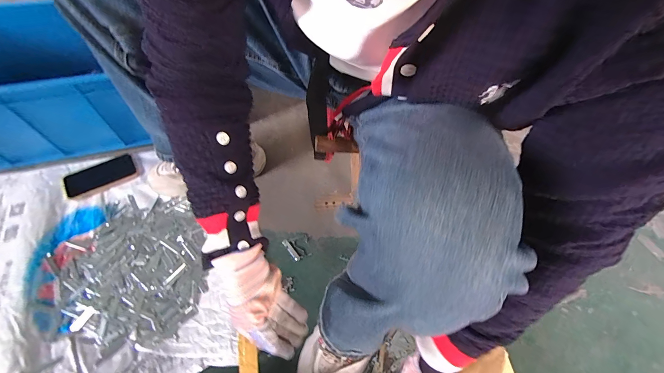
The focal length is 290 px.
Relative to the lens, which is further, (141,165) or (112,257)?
(141,165)

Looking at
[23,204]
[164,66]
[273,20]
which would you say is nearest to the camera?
[164,66]

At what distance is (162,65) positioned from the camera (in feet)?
0.858

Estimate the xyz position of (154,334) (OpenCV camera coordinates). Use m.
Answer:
(-0.327, 0.273, 0.537)

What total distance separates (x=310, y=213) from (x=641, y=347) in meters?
0.731

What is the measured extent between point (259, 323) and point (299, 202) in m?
0.391

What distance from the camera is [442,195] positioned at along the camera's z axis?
168mm

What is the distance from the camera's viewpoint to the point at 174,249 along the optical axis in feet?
2.014

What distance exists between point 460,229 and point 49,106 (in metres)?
0.799

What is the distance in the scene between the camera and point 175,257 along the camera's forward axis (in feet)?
1.987

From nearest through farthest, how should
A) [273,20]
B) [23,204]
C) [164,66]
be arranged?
[164,66], [273,20], [23,204]

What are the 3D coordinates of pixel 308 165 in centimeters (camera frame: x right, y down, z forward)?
(-6.2, -5.3, 75.5)

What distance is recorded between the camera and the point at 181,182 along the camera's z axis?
2.120 feet

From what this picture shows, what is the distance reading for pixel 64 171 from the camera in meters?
0.681

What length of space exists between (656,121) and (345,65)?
0.304 m

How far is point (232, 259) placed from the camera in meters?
0.315

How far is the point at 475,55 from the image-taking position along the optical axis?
19.0cm

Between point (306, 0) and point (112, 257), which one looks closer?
point (306, 0)

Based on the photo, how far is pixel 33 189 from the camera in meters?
0.661

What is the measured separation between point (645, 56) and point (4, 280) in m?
0.914

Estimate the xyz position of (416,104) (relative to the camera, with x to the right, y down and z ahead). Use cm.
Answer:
(8.0, -7.7, 27.7)

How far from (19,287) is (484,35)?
32.67 inches
